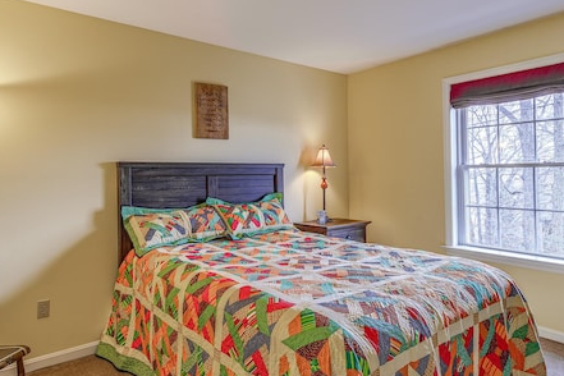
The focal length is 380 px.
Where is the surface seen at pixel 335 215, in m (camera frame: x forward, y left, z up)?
(4.42, -0.60, -0.30)

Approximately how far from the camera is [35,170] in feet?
7.92

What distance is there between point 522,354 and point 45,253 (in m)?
2.90

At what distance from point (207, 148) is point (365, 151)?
1916mm

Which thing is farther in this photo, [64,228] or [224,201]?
[224,201]

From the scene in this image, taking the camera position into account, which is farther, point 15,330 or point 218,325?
point 15,330

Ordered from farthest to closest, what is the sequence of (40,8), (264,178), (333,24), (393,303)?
(264,178)
(333,24)
(40,8)
(393,303)

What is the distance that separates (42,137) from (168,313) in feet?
4.86

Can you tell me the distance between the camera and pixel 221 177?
10.9ft

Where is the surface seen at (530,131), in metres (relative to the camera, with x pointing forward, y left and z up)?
(3.24, -2.01, 0.47)

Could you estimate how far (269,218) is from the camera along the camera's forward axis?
3275mm

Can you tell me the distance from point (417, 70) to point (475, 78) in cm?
58

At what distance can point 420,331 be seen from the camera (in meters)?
1.58

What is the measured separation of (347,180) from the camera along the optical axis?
4549 millimetres

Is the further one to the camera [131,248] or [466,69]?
[466,69]

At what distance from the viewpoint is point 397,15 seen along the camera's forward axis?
2.85 meters

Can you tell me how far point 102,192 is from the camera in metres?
2.72

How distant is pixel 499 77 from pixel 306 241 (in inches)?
83.7

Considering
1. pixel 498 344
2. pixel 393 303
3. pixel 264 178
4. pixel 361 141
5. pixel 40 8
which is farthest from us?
pixel 361 141

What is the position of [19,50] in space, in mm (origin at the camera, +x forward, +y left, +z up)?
(2330, 1746, 914)

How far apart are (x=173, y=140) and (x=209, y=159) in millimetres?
376

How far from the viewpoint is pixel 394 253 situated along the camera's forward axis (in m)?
2.47

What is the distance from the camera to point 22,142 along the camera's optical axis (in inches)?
92.9
